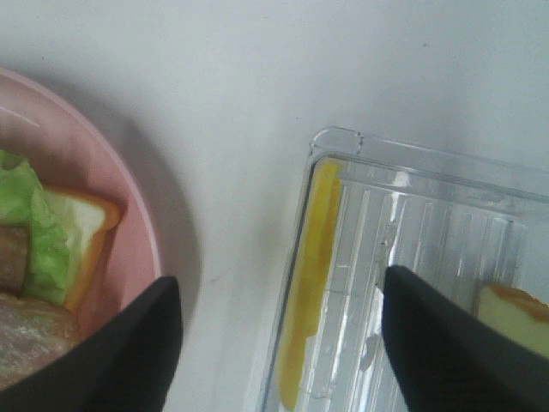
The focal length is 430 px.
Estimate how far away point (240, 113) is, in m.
0.221
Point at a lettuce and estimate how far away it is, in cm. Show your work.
Pixel: (23, 205)
Endpoints: (7, 152), (58, 304)
Size in the image = √((58 − 7)² + (304 − 152)²) = 160 px
Actual size ≈ 6.9 cm
Distance from the camera = focal length × actual size / size in the image = 430 × 6.9 / 160 = 18.5 cm
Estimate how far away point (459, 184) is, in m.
0.182
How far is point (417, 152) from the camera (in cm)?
17.8
